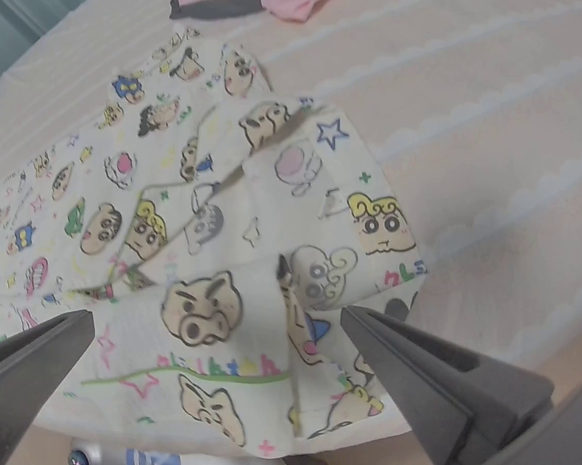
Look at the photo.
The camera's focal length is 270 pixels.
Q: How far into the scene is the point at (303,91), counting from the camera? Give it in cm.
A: about 22.0 cm
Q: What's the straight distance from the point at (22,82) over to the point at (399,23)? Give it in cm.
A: about 105.8 cm
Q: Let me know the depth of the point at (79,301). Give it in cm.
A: about 17.2 cm
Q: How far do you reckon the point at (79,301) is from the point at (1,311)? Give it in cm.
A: about 16.6 cm
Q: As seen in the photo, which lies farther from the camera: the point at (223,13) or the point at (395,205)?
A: the point at (223,13)
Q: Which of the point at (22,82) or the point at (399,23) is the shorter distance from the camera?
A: the point at (399,23)
